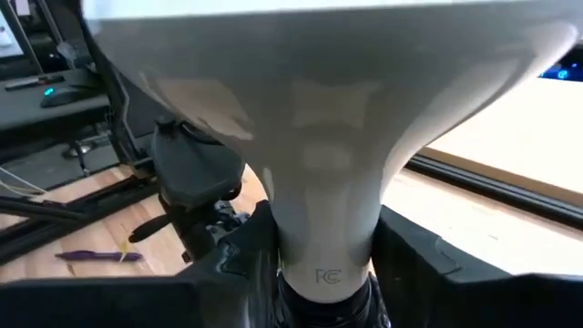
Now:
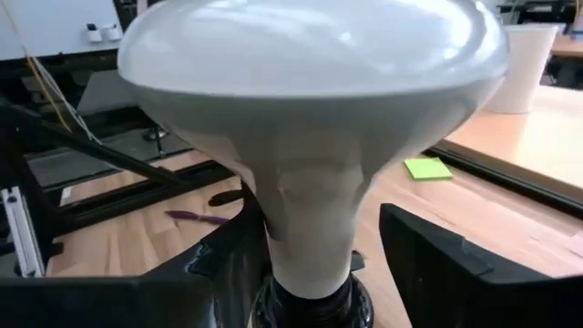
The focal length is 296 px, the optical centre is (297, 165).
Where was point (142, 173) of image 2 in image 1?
[19, 213]
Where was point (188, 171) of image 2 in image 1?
[85, 201]
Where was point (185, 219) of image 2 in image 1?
[81, 260]
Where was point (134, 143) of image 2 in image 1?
[52, 163]
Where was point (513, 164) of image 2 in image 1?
[435, 149]
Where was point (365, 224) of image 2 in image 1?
hidden
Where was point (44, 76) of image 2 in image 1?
out of view
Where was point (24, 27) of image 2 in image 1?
out of view
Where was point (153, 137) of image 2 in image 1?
[75, 153]
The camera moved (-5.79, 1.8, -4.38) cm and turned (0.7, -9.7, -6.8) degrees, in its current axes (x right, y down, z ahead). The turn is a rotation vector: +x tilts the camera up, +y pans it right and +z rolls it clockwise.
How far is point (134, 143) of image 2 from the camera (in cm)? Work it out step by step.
In image 1: (52, 163)
Lens distortion: small
Without the rotation = (52, 163) rotated by (-0.7, 9.7, 6.8) degrees = (128, 144)
Shift in x = 128 - 134 = -6 px, too small to triangulate
Estimated depth ≈ 275.1 cm
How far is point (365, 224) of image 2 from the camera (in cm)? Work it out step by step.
In image 1: hidden, so can't triangulate
Estimated depth ≈ 48.0 cm
